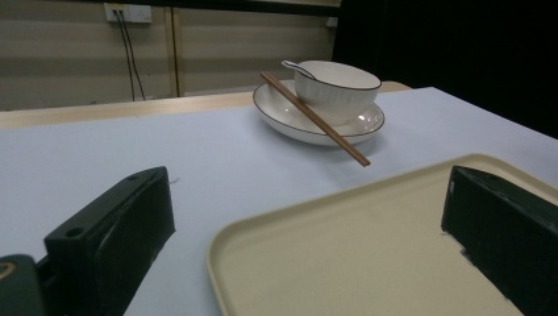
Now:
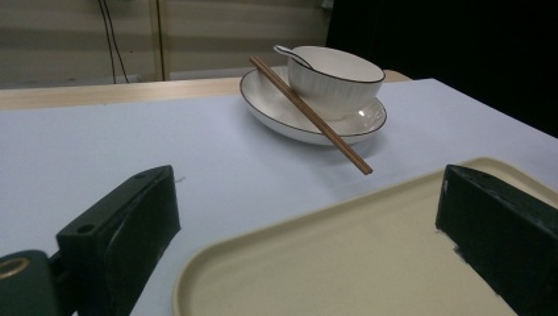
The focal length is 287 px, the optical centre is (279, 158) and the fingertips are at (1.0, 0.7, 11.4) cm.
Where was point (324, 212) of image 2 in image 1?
[328, 198]
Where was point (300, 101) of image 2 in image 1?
[306, 108]
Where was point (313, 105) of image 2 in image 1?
[318, 112]
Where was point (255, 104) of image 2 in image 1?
[267, 112]
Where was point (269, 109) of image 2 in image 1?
[279, 116]
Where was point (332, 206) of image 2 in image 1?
[332, 193]
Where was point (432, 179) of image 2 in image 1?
[428, 172]
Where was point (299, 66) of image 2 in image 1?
[304, 78]
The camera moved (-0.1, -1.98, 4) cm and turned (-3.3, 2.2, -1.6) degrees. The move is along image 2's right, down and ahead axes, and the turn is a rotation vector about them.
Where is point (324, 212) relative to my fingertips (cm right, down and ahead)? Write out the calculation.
Same point in image 1: (328, 198)
Lens distortion: small
Corrected for the turn = (328, 198) rotated by (3.3, -2.2, 1.6) degrees = (316, 182)
Parallax in y = 182 - 212 = -30 px
Pixels from centre = 182 - 158 = 24 px
Depth = (focal length × move down - pixels from centre × move ahead) / parallax = (287 × (-1.98) - 24 × 4) / (-30) = (-568.26 - 96) / (-30) = -664.26 / (-30) = 22.1 cm
Right of the camera = (x - centre x) × depth / focal length = (324 - 279) × 22.1 / 287 = 3.5 cm
Down from the camera = (y - centre y) × depth / focal length = (212 - 158) × 22.1 / 287 = 4.2 cm
Offset = (right, down, depth) - fingertips = (3.5, 4.2, 22.1) - (1.0, 0.7, 11.4) = (2.5, 3.5, 10.7) cm
Between the fingers? no
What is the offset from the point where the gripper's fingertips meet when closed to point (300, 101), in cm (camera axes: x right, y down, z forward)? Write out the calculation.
Same point in image 1: (306, 108)
Lens distortion: small
Corrected for the turn = (306, 108) rotated by (3.3, -2.2, 1.6) degrees = (297, 92)
Parallax in y = 92 - 101 = -9 px, too small to triangulate
Depth by eye ≈ 31.1 cm
Right of the camera = (x - centre x) × depth / focal length = (300 - 279) × 31.1 / 287 = 2.3 cm
Down from the camera = (y - centre y) × depth / focal length = (101 - 158) × 31.1 / 287 = -6.2 cm
Offset = (right, down, depth) - fingertips = (2.3, -6.2, 31.1) - (1.0, 0.7, 11.4) = (1.3, -6.9, 19.7) cm
Between the fingers? no
